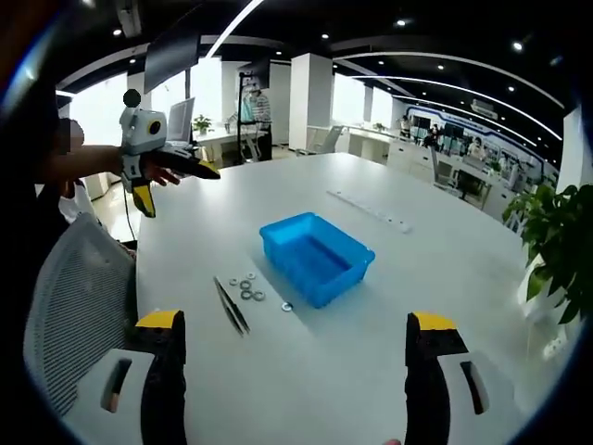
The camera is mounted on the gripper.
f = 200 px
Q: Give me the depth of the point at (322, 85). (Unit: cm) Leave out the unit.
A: 354.4
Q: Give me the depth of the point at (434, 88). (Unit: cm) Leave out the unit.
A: 362.4
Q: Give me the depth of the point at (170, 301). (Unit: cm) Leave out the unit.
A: 24.4
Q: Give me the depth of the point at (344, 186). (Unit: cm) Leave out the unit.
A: 67.6
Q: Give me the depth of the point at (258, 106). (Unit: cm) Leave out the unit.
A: 182.5
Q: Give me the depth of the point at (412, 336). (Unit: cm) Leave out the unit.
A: 7.7
